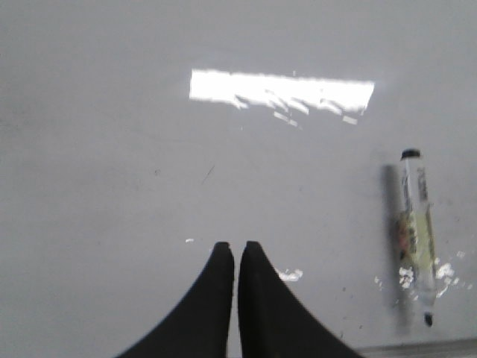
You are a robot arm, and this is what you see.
Q1. Could you work out how far sideways the hand has to go to line up with the marker? Round it.
A1. Right 5 inches

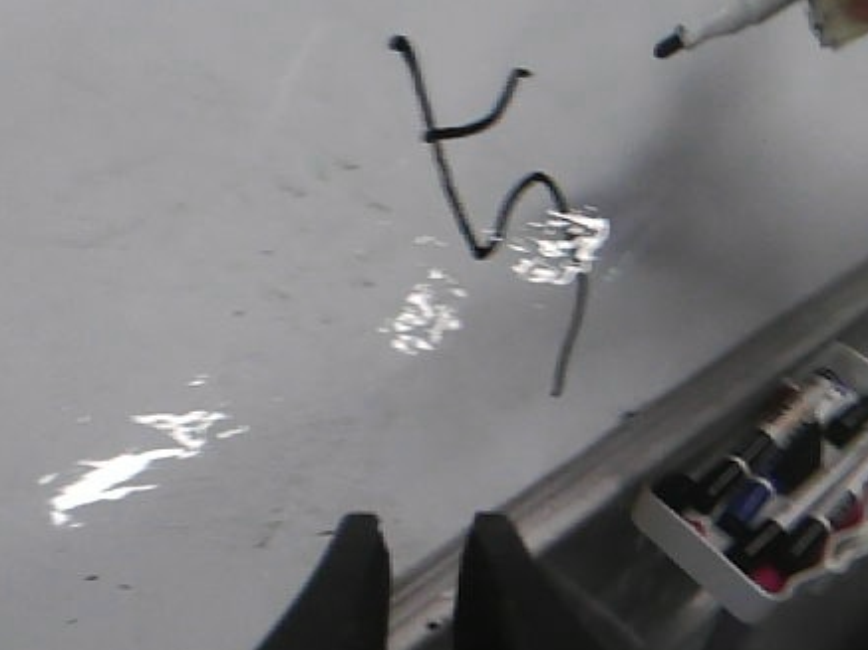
Q2. Could you work out how far sideways the hand has to go to line up with the whiteboard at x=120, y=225? Round it.
A2. Left 3 inches

